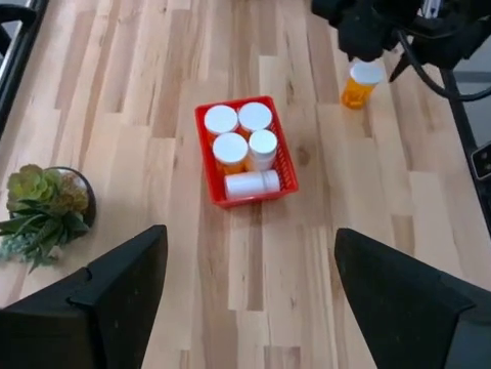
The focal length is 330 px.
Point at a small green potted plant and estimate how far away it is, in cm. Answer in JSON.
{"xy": [52, 206], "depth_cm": 36.0}
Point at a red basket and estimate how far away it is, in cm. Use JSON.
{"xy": [283, 167], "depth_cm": 44.7}
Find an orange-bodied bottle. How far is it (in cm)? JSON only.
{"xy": [365, 73], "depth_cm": 48.9}
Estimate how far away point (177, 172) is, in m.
0.492
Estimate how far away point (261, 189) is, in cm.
43.8
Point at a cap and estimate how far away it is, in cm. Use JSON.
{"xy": [229, 145], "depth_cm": 43.2}
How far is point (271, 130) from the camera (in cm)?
46.8
